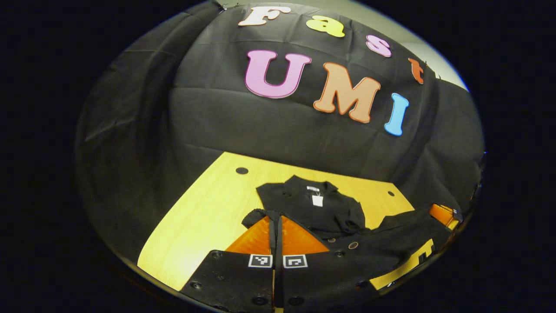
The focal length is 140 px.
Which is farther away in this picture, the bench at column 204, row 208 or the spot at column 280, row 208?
As for the bench at column 204, row 208 and the spot at column 280, row 208, the farther away is the spot at column 280, row 208.
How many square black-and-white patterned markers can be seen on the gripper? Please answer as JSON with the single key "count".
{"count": 2}
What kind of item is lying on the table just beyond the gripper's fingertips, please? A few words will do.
A black collared shirt
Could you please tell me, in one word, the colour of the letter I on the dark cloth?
Blue
